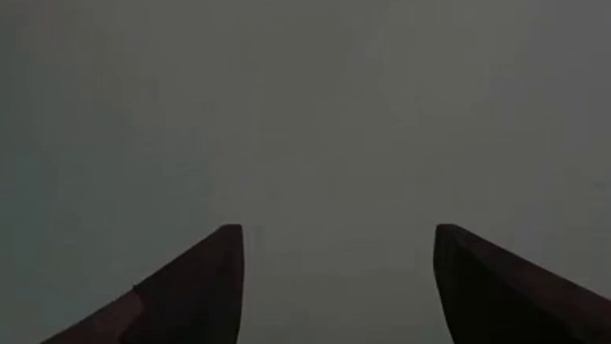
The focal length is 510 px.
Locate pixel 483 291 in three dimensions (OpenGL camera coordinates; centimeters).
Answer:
(2.9, -2.0, -8.3)

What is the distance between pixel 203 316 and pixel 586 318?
52 mm

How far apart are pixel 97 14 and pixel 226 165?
0.326 ft

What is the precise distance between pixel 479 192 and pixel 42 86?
16.3cm

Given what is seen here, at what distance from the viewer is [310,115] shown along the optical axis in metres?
0.184

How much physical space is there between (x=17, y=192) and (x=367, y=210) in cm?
11.3

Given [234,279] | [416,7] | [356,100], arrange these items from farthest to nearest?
[416,7]
[356,100]
[234,279]

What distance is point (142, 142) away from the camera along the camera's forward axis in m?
0.174

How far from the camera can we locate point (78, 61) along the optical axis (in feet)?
0.641

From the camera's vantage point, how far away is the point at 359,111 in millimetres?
186

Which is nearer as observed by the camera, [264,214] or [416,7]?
[264,214]

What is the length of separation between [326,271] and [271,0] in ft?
0.426

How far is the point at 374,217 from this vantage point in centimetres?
16.1

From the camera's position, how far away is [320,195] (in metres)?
0.165

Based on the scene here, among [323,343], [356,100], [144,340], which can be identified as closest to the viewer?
[144,340]

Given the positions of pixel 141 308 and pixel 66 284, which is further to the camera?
pixel 66 284

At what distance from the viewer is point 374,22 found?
0.215 m

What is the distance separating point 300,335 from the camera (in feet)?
0.455

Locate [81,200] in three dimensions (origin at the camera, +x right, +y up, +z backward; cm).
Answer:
(-7.2, -0.9, -16.0)

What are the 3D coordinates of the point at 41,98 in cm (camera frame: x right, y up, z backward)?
(-9.8, 2.7, -18.4)

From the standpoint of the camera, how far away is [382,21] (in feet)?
0.709

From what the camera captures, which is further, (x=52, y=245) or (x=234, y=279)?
(x=52, y=245)

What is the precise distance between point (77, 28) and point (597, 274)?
211 mm
